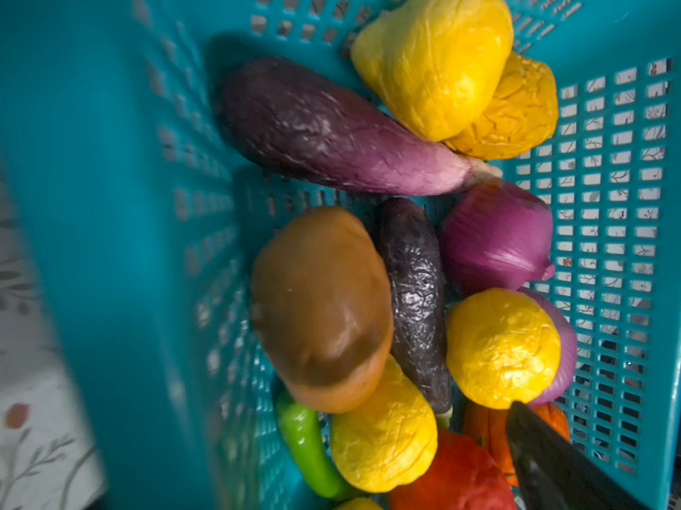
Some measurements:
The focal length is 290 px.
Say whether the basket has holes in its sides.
Yes, it does.
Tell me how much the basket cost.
Can't tell from the photo.
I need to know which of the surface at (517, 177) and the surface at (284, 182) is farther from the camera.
surface at (517, 177)
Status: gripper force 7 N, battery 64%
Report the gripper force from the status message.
7 N
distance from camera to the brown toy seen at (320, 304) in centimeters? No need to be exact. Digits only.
10
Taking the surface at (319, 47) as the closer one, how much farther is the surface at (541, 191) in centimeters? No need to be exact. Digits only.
6
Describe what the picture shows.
A teal perforated basket holds an assortment of what look like fruits and vegetables in purple, yellow, brown, green, red and orange, seen from above.
